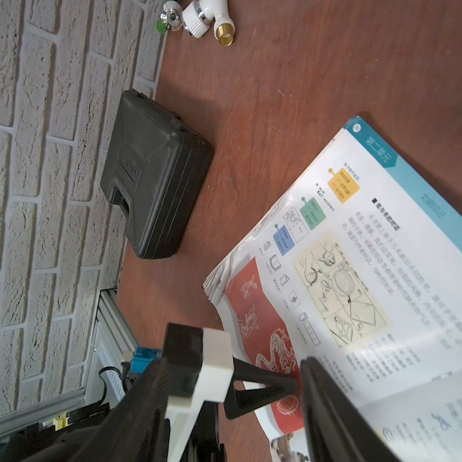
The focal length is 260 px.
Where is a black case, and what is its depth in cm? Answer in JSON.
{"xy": [158, 158], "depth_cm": 35.5}
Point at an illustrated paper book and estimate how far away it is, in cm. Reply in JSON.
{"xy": [364, 281], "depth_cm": 22.1}
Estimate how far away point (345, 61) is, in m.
0.243
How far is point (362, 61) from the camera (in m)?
0.233
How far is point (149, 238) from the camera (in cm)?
37.6
